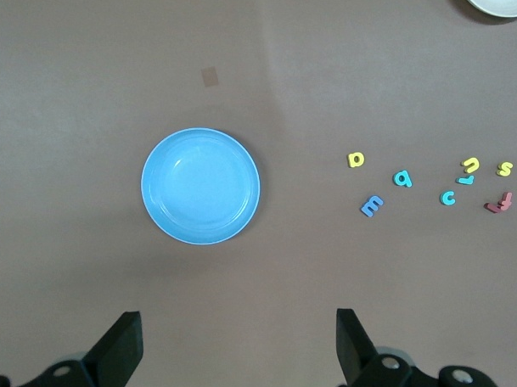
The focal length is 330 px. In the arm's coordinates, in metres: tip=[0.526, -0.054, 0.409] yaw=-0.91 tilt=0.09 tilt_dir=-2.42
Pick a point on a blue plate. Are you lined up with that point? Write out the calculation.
Blue plate: at (201, 187)
Going straight down, the gripper lands at: (254, 186)
Error right in the picture ≈ -0.090 m
Error up in the picture ≈ -0.002 m
Picture right, in the arm's axes = (cos(yaw), sin(yaw)) = (cos(-0.91), sin(-0.91)) = (0.614, -0.790)
Picture up, in the arm's axes = (-sin(yaw), cos(yaw)) = (0.790, 0.614)
Move = error right × picture right + error up × picture up = -0.090 × (0.614, -0.790) + (-0.002) × (0.790, 0.614) = (-0.057, 0.070) m
New position = tip + move = (0.526, -0.054) + (-0.057, 0.070) = (0.469, 0.016) m
Length of the move = √((-0.057)² + 0.070²) = 0.090 m
Lined up (within 0.02 m)? 0.090 ≥ 0.02, so no
